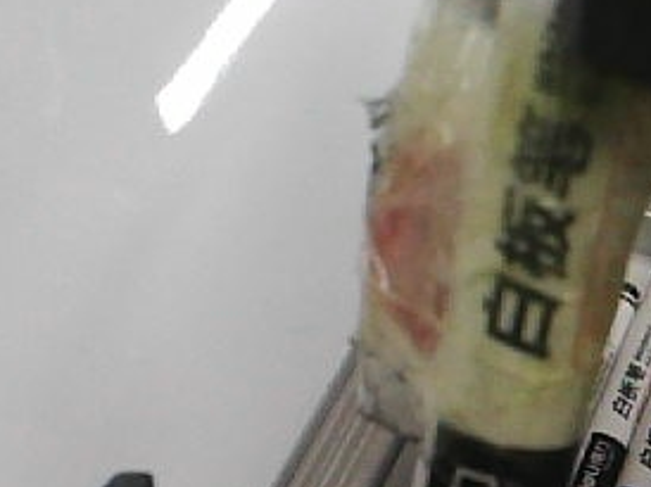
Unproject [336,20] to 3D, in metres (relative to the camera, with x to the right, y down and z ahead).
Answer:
(0.003, -0.051, 0.268)

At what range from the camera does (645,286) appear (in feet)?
1.422

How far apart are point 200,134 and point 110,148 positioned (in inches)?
0.78

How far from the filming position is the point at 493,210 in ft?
0.361

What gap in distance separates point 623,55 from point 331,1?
17.7 centimetres

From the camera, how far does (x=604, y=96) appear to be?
10.4cm

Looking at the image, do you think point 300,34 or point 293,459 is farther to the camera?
point 300,34

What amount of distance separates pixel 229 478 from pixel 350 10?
111mm

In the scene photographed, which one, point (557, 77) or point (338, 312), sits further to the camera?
point (338, 312)

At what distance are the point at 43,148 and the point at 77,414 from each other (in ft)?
0.166

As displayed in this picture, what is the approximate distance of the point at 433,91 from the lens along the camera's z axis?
11.3cm

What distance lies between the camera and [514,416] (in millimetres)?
115

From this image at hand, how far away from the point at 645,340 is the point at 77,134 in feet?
0.836

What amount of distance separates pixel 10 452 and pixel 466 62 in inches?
5.18

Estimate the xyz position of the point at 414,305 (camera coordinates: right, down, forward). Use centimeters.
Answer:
(0.9, 0.6, 12.0)

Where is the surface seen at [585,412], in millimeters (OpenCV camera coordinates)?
(27, 17, 118)

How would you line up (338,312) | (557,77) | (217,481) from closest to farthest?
(557,77) → (217,481) → (338,312)

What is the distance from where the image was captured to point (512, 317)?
113 mm

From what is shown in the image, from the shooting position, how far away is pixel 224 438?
8.97 inches

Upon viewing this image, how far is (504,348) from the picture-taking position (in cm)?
11.4

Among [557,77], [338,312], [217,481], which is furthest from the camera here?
[338,312]

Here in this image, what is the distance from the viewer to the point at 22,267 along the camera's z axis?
0.218 metres

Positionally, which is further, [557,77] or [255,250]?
[255,250]
